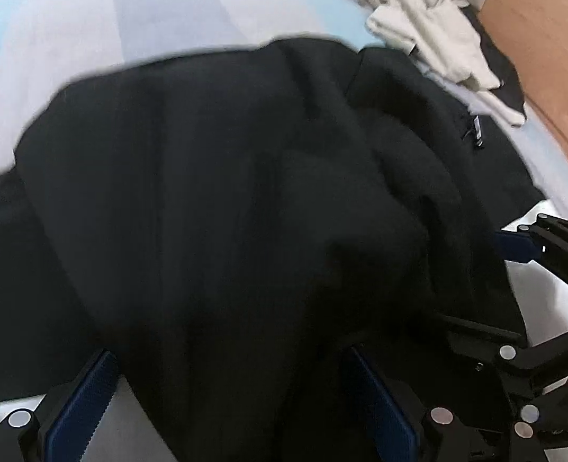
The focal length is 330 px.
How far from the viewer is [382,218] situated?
107 millimetres

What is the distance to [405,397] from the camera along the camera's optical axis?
0.080 m

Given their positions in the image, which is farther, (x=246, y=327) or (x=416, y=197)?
(x=416, y=197)

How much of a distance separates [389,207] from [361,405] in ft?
0.217

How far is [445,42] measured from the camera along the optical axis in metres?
0.519

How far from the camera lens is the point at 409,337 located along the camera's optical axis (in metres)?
0.125

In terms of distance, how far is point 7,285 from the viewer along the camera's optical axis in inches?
3.68

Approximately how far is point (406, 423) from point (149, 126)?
0.130m

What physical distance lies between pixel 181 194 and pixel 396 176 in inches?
3.47

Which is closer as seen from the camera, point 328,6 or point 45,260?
point 45,260

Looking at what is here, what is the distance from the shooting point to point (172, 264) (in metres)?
0.099

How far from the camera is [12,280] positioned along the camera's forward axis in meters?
0.096

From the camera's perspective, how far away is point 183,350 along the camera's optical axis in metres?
0.094

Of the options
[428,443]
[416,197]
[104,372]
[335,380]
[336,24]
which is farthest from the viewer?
[336,24]

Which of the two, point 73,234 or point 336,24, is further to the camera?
point 336,24

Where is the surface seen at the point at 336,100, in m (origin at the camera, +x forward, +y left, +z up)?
(0.141, -0.026, 0.059)

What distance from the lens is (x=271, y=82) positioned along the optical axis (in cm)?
13.7

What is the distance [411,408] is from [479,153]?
0.734 feet

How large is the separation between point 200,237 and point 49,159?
75 millimetres

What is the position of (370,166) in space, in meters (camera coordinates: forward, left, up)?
(0.124, -0.034, 0.025)

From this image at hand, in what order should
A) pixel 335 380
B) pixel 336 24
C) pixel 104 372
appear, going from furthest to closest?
pixel 336 24 → pixel 335 380 → pixel 104 372

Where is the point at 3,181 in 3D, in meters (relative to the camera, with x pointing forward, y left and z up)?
(0.117, 0.135, 0.030)

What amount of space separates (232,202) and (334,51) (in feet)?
0.426
